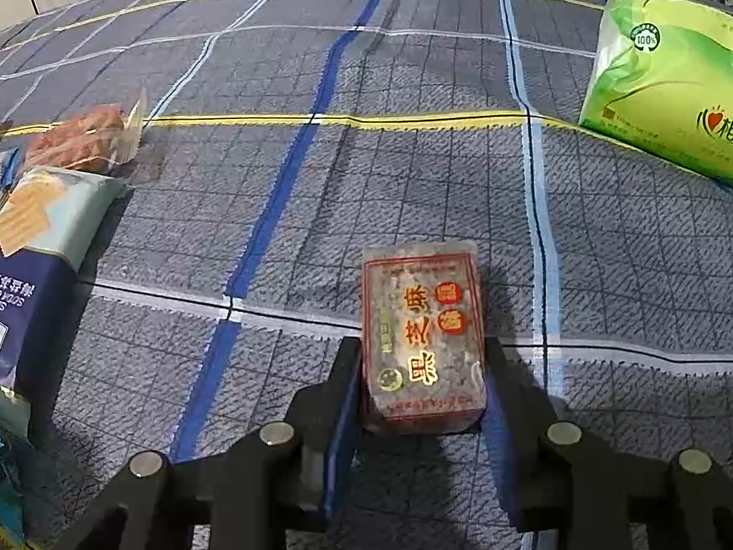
If the image were mistakenly rotated 180 degrees, which side of centre would the green tissue pack seen at (x=686, y=82) land on, right or left?
a: right
b: left
Answer: b
Counting pixel columns from the left edge, does the red packet seen at (x=423, y=338) sit in a lower-numbered column than the green tissue pack seen at (x=686, y=82)?
a: yes
b: no
Answer: a
